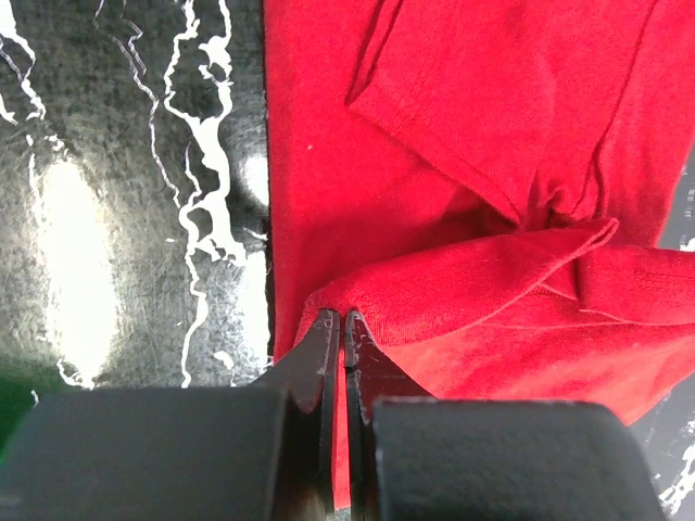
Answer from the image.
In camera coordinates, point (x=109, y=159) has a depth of 0.156 m.
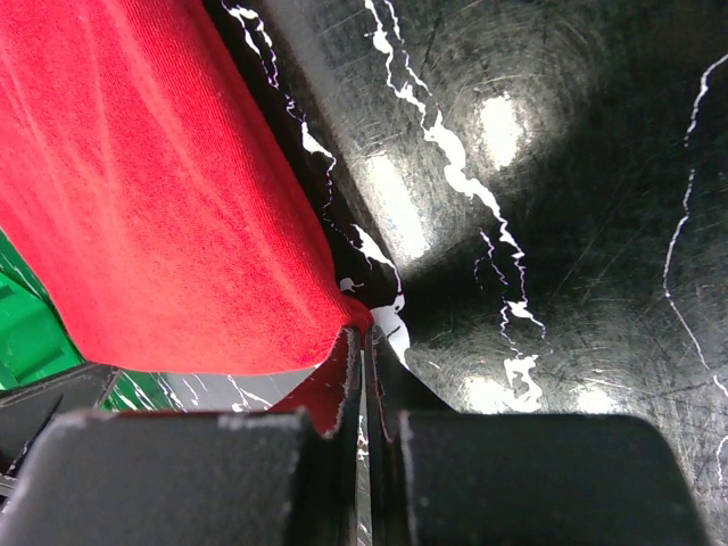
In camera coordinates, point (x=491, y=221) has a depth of 0.105 m.
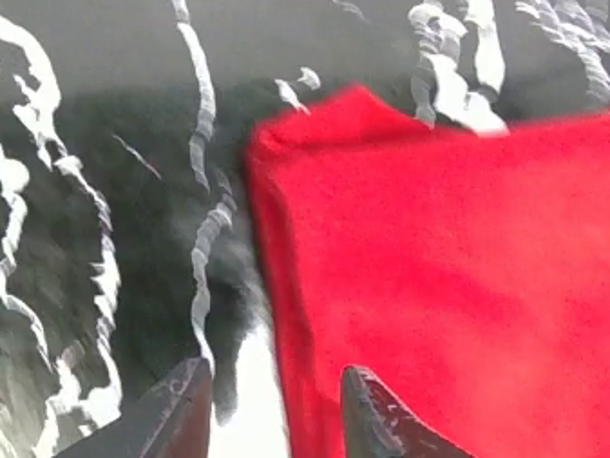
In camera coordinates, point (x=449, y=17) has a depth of 0.224 m.
